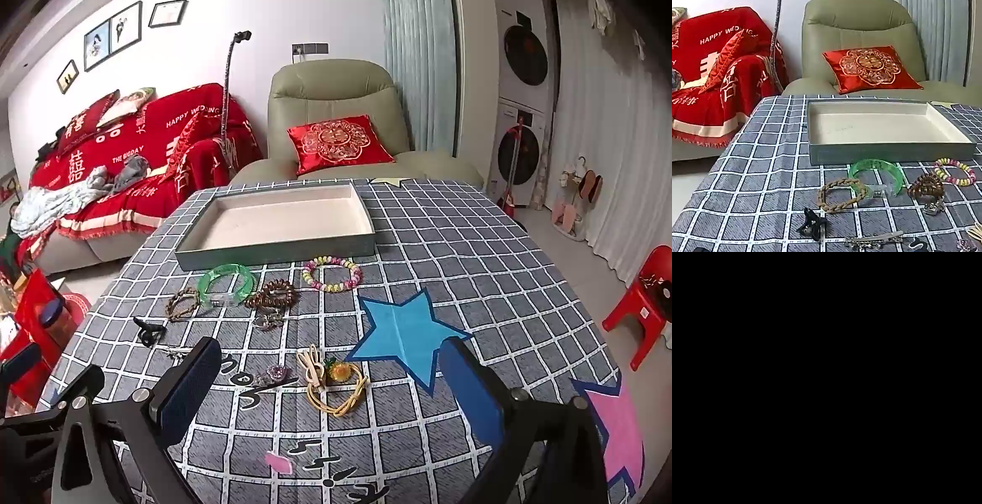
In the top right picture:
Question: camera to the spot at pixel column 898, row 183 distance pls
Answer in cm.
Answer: 29.8 cm.

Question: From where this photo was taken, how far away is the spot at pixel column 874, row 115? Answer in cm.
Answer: 52.3 cm.

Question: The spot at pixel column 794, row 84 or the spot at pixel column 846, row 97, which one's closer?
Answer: The spot at pixel column 846, row 97.

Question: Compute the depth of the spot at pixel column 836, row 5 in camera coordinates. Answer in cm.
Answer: 137.2 cm.

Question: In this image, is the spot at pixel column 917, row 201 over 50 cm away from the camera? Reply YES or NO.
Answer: NO.

